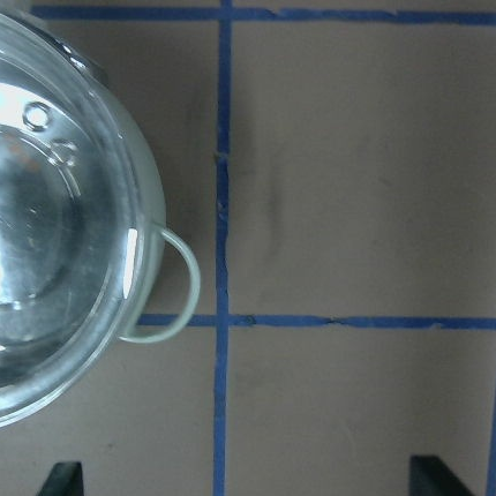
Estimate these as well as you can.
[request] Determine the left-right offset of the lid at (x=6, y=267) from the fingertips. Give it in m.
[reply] For the lid at (x=6, y=267): 0.157 metres left.
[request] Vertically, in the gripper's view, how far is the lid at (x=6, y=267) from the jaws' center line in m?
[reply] A correction of 0.039 metres up.
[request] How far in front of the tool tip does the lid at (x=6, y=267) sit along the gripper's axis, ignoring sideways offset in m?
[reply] 0.240 metres more.
